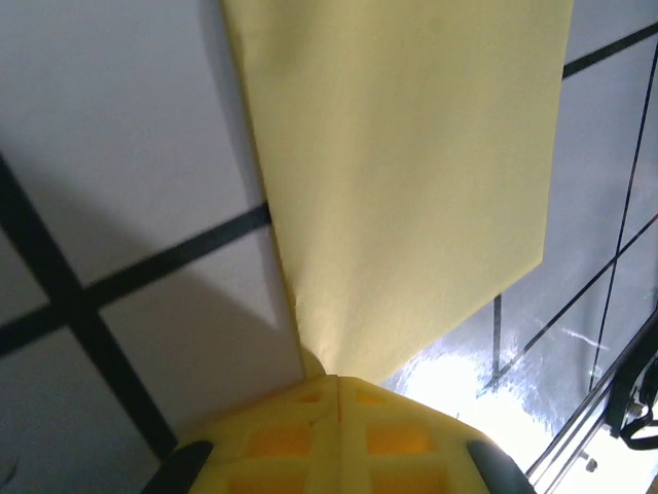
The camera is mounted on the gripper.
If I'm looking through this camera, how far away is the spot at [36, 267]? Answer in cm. 5 cm.
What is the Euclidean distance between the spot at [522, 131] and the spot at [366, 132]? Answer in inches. Around 2 in, point to point.
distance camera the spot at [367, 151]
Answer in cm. Estimated at 8 cm.
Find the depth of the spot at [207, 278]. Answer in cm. Maybe 7 cm.
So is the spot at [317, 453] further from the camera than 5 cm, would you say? yes
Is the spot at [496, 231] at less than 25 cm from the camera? yes
